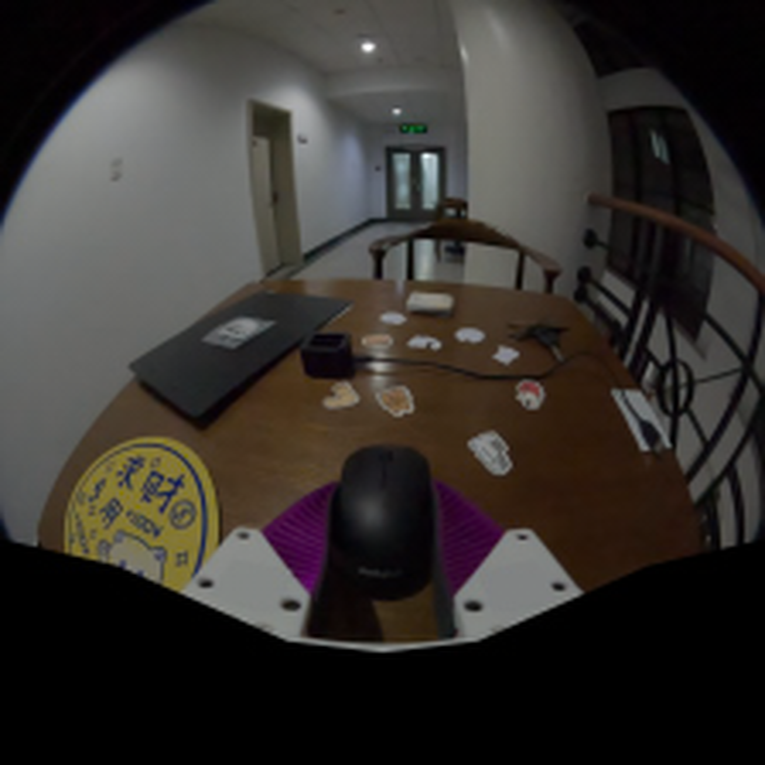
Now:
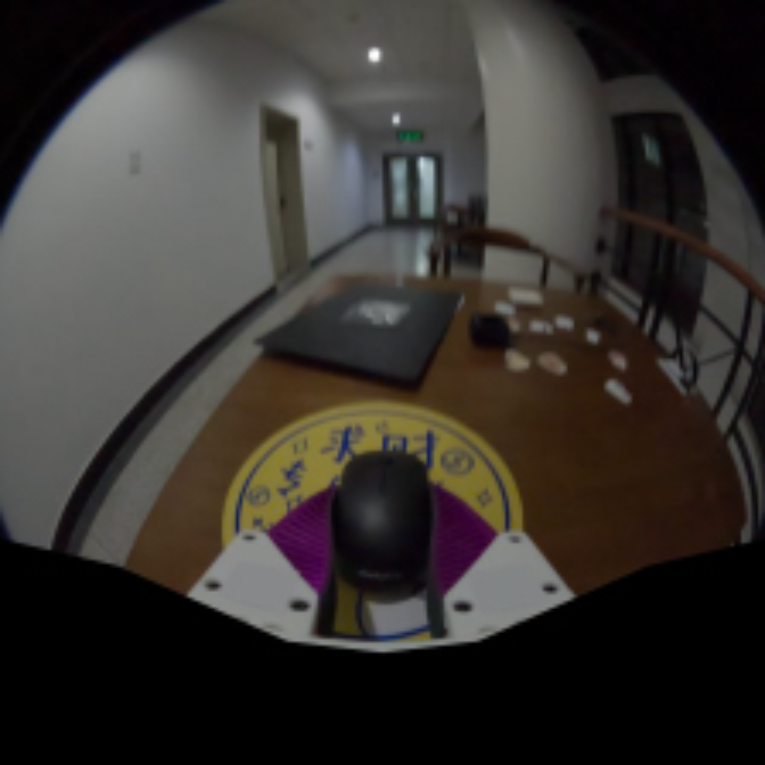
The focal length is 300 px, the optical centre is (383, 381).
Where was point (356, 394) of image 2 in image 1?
[161, 426]
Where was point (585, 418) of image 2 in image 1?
hidden
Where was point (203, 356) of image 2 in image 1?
hidden
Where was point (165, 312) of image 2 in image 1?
[146, 311]
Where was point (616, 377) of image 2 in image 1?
[503, 425]
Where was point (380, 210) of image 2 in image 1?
[383, 204]
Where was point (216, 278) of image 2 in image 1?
[199, 276]
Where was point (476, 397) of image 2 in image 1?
[249, 445]
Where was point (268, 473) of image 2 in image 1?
[90, 484]
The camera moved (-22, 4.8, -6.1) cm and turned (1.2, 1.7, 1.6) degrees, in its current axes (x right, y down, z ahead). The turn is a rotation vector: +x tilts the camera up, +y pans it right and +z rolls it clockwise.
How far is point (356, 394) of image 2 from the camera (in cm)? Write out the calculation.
Same point in image 1: (161, 426)
Lens distortion: too large to triangulate
Depth by eye ≈ 30.8 cm
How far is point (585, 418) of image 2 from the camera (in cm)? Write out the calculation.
Same point in image 1: hidden, so can't triangulate
Depth by eye ≈ 26.1 cm
